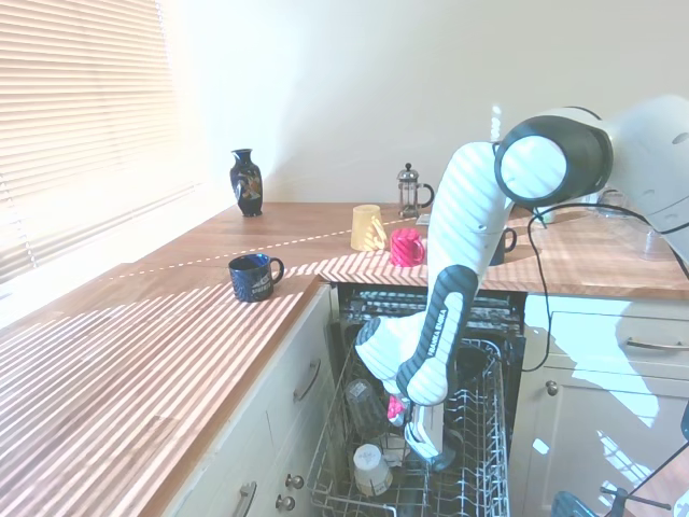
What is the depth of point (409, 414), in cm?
79.4
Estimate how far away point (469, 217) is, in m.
0.605
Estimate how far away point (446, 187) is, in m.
0.623
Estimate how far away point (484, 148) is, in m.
0.589
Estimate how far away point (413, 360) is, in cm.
67.6
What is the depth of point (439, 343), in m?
0.651
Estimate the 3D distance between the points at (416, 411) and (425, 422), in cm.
2.6
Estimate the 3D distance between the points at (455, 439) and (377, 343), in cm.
30.1
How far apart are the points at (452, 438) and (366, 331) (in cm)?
30.7
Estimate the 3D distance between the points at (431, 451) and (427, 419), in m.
0.057
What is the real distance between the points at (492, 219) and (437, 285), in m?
0.122
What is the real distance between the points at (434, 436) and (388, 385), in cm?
12.7
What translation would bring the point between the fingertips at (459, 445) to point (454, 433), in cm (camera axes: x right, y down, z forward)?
-1.2, -3.0, -1.2
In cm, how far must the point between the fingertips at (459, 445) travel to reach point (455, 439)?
3.8
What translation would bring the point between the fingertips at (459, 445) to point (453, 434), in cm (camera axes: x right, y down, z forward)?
-1.7, -3.3, -2.4
